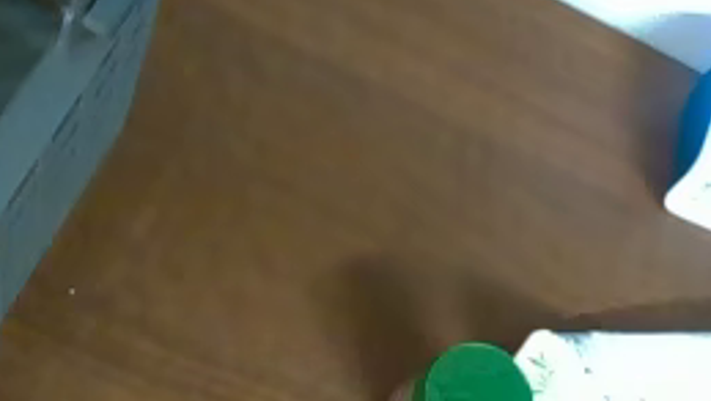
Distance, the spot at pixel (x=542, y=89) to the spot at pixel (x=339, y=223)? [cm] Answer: Best guess: 20.6 cm.
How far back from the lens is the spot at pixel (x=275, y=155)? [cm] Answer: Depth: 62.1 cm.
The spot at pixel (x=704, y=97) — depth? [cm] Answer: About 70.2 cm from the camera.
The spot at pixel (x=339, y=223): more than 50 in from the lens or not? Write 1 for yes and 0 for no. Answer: 0
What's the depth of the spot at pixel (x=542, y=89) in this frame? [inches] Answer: 27.6 in or so.
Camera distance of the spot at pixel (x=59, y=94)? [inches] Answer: 11.8 in, roughly.
